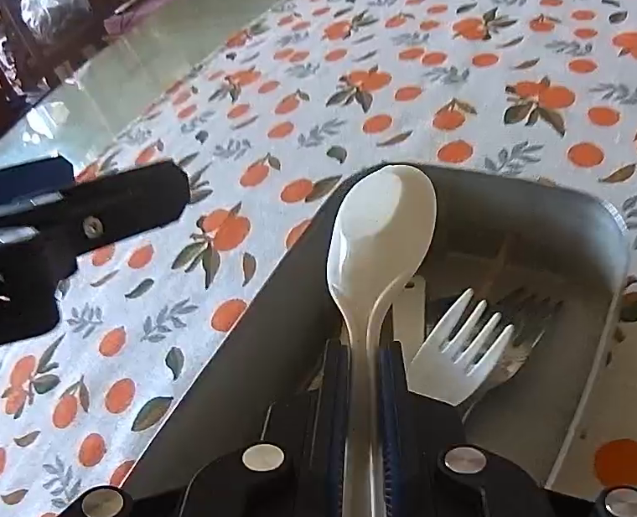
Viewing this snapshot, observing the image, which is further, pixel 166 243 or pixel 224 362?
pixel 166 243

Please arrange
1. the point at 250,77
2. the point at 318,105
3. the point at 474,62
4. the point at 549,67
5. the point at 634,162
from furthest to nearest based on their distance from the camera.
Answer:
the point at 250,77 → the point at 318,105 → the point at 474,62 → the point at 549,67 → the point at 634,162

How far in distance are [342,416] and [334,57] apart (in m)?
0.392

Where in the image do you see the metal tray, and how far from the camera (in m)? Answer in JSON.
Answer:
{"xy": [603, 252], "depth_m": 0.173}

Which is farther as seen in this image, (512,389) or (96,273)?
(96,273)

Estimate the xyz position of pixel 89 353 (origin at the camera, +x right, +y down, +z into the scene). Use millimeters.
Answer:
(-140, 58, 289)

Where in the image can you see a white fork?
(463, 336)

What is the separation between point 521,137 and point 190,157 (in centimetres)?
24.8

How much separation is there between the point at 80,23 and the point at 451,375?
6.045ft

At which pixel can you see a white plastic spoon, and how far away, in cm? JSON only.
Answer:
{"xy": [379, 243], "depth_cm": 13.4}

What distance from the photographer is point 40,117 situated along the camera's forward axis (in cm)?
66.1

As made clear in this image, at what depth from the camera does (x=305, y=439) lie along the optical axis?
0.090 meters

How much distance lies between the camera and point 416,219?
0.140m

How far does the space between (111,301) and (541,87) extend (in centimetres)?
31.3

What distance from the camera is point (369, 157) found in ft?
1.031

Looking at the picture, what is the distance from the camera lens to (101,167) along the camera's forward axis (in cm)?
45.1

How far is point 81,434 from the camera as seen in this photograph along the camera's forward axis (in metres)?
0.249

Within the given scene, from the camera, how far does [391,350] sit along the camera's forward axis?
0.378 ft

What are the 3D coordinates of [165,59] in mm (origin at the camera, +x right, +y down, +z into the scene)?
(-196, -246, 596)

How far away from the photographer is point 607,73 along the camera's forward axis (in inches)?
11.42
